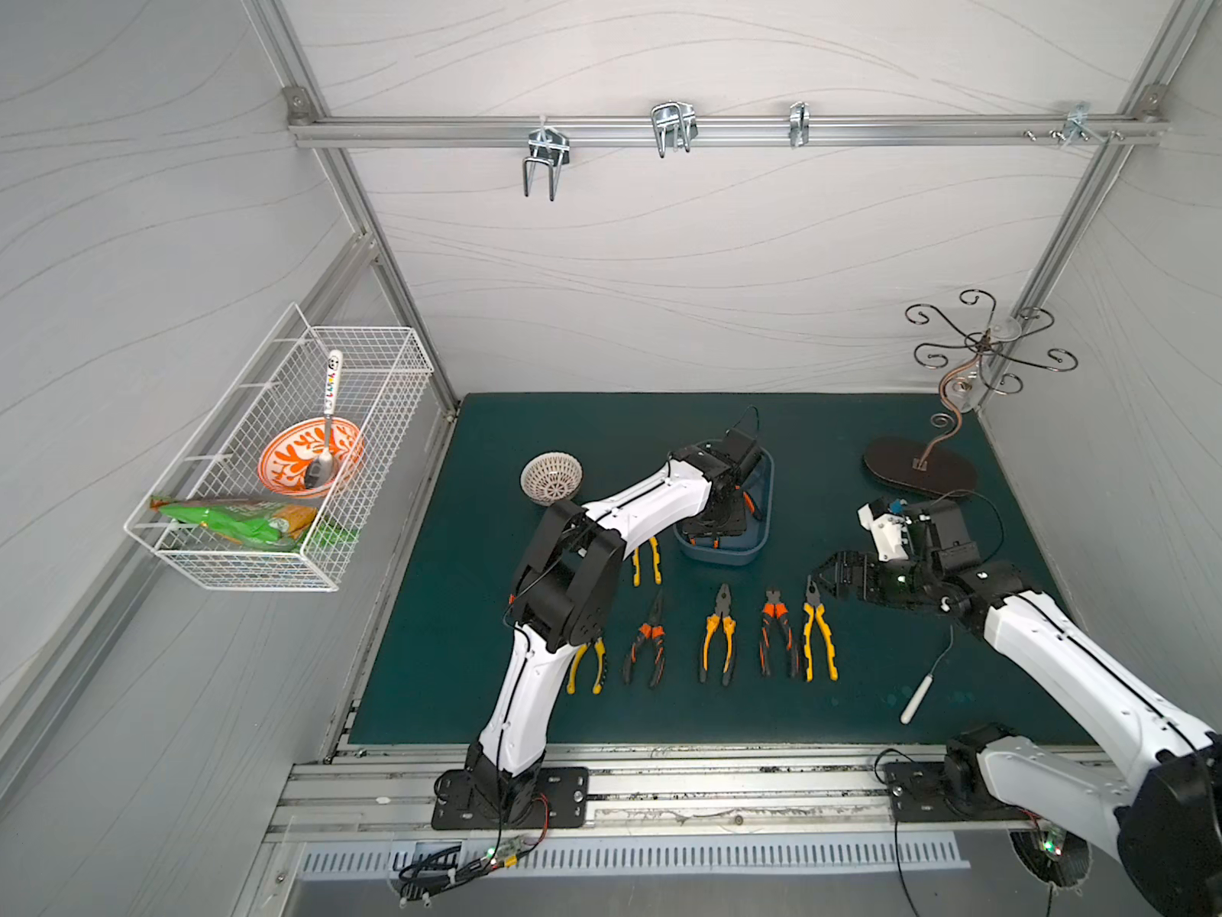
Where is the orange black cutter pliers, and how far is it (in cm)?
(774, 610), 91.3 cm
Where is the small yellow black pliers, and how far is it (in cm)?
(813, 609), 91.4 cm
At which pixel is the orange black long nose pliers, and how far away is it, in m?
(647, 632), 0.889 m
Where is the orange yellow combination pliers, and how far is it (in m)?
(722, 614), 0.908 m
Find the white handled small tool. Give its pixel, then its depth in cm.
(927, 681), 84.0 cm
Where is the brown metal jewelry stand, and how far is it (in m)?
(896, 461), 1.110 m
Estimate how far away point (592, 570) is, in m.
0.546
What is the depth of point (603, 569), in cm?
54.0
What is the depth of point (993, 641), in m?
0.573
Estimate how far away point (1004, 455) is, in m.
1.210
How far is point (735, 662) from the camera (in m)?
0.868
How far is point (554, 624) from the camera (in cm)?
55.9
